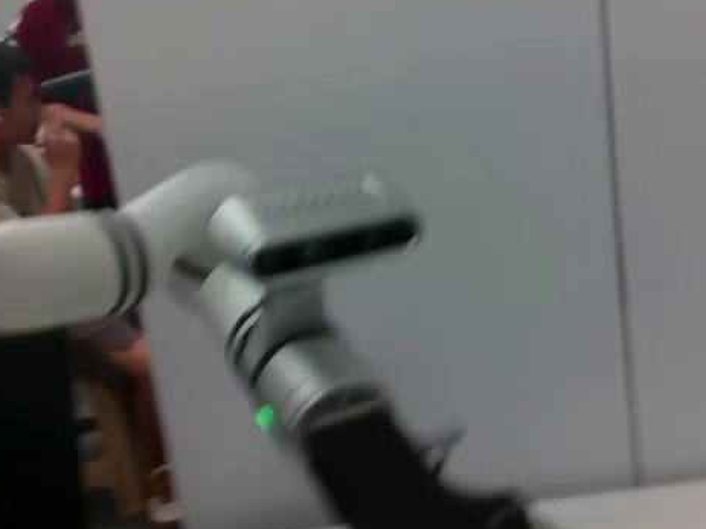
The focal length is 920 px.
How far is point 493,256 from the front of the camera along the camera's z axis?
2.392 feet

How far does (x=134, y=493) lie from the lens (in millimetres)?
2315

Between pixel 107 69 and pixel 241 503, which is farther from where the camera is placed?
pixel 241 503

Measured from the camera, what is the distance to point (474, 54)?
2.233 feet

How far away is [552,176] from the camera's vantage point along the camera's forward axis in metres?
0.707

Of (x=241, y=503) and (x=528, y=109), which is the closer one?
(x=528, y=109)

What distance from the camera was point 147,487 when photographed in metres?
2.302

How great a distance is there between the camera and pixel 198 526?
31.96 inches

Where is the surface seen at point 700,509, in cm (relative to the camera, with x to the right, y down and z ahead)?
(26.5, 18.7, 70.9)

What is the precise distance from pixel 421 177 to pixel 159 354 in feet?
0.859

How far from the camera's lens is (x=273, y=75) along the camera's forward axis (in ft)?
2.268

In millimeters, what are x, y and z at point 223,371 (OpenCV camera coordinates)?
(-107, 88, 769)

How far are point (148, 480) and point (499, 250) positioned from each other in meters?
1.770

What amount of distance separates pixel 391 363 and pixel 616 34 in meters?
0.312

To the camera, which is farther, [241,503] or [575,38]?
[241,503]

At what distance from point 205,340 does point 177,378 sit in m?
0.042

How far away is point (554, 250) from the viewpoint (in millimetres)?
726

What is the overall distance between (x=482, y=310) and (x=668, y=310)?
148 millimetres

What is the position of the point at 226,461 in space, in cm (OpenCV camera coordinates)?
(-10.7, 16.6, 79.3)

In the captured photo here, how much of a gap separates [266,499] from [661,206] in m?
0.408

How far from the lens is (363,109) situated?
0.696 m
